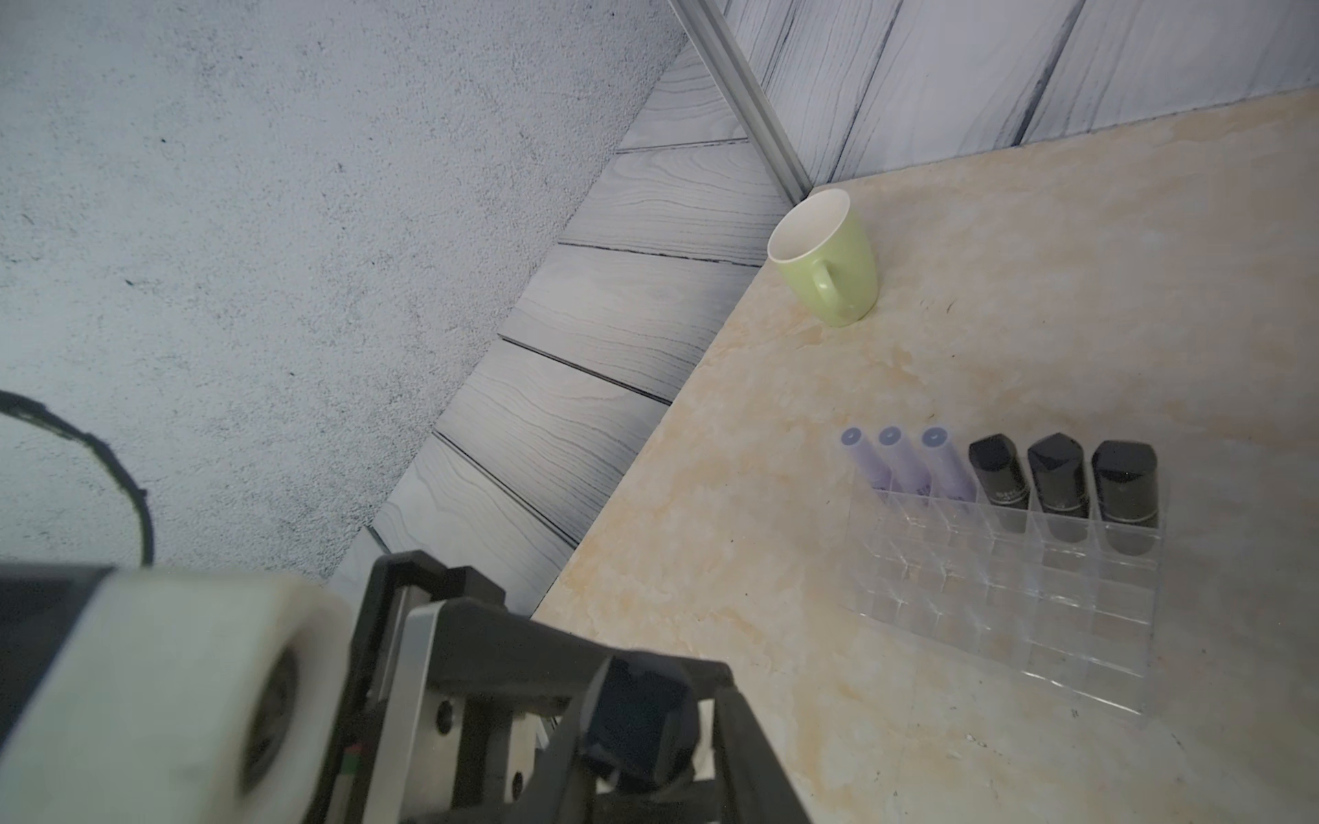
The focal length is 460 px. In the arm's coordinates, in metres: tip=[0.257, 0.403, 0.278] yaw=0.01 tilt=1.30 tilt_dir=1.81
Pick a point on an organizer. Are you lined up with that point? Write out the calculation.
Organizer: at (1037, 599)
Spot straight below the gripper: (655, 703)
Error right in the image ≈ 0.072 m
Error up in the image ≈ 0.092 m
Image right, in the arm's axes = (cos(yaw), sin(yaw)) = (cos(0.01), sin(0.01)) = (1.000, 0.010)
Image up, in the arm's axes = (-sin(yaw), cos(yaw)) = (-0.010, 1.000)
Move = error right × image right + error up × image up = 0.072 × (1.000, 0.010) + 0.092 × (-0.010, 1.000) = (0.071, 0.093) m
Goal = tip + move = (0.257, 0.403) + (0.071, 0.093) = (0.328, 0.496) m
Length of the move = √(0.071² + 0.093²) = 0.117 m
Lined up (within 0.02 m)? 0.117 ≥ 0.02, so no
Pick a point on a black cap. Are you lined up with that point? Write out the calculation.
Black cap: at (1124, 461)
Spot straight below the gripper: (655, 703)
Error right in the image ≈ 0.123 m
Error up in the image ≈ 0.102 m
Image right, in the arm's axes = (cos(yaw), sin(yaw)) = (cos(0.01), sin(0.01)) = (1.000, 0.010)
Image up, in the arm's axes = (-sin(yaw), cos(yaw)) = (-0.010, 1.000)
Move = error right × image right + error up × image up = 0.123 × (1.000, 0.010) + 0.102 × (-0.010, 1.000) = (0.122, 0.103) m
Goal = tip + move = (0.257, 0.403) + (0.122, 0.103) = (0.379, 0.506) m
Length of the move = √(0.122² + 0.103²) = 0.160 m
Lined up (within 0.02 m)? 0.160 ≥ 0.02, so no
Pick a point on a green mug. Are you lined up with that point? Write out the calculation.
Green mug: at (821, 255)
Spot straight below the gripper: (655, 703)
Error right in the image ≈ 0.054 m
Error up in the image ≈ 0.358 m
Image right, in the arm's axes = (cos(yaw), sin(yaw)) = (cos(0.01), sin(0.01)) = (1.000, 0.010)
Image up, in the arm's axes = (-sin(yaw), cos(yaw)) = (-0.010, 1.000)
Move = error right × image right + error up × image up = 0.054 × (1.000, 0.010) + 0.358 × (-0.010, 1.000) = (0.050, 0.359) m
Goal = tip + move = (0.257, 0.403) + (0.050, 0.359) = (0.307, 0.762) m
Length of the move = √(0.050² + 0.359²) = 0.362 m
Lined up (within 0.02 m)? 0.362 ≥ 0.02, so no
